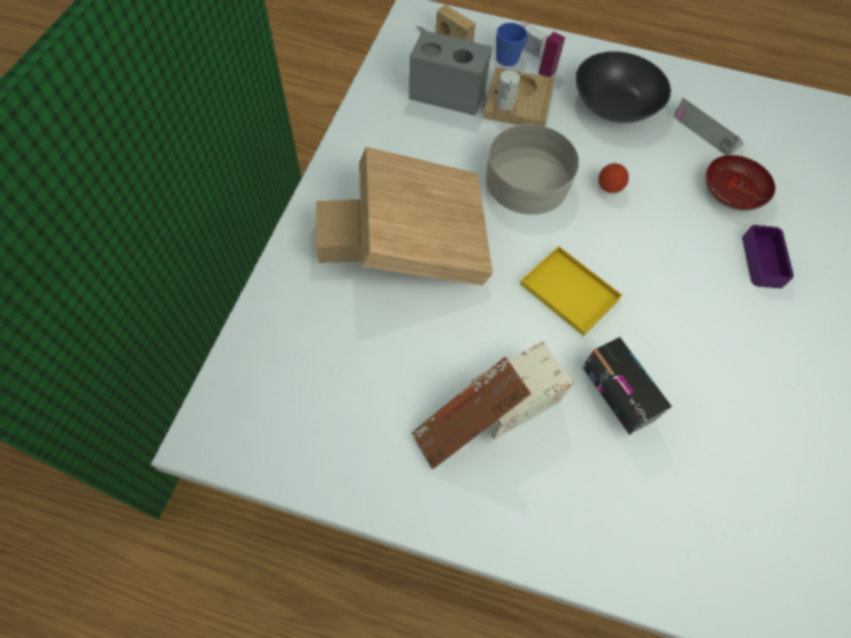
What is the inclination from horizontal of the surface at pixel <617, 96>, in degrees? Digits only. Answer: 0
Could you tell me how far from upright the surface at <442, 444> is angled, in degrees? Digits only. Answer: 52
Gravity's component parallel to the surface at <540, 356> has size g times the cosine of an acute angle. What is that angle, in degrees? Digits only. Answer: 90
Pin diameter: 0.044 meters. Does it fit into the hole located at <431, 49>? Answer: No
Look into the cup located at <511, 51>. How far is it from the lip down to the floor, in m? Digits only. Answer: 0.041
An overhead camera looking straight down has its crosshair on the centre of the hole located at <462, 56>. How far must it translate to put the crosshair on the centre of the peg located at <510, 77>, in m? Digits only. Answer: 0.070
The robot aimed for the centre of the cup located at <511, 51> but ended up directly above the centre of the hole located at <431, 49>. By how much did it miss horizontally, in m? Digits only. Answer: 0.147
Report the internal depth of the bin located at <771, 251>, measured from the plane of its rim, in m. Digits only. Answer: 0.017
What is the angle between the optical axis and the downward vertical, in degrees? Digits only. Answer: 28
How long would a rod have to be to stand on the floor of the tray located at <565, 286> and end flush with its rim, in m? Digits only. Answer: 0.010
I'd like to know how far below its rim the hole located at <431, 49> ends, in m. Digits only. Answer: 0.006
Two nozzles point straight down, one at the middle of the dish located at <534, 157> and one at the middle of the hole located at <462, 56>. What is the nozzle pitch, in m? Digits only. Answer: 0.179
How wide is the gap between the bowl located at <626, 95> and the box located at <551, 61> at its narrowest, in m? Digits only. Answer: 0.035
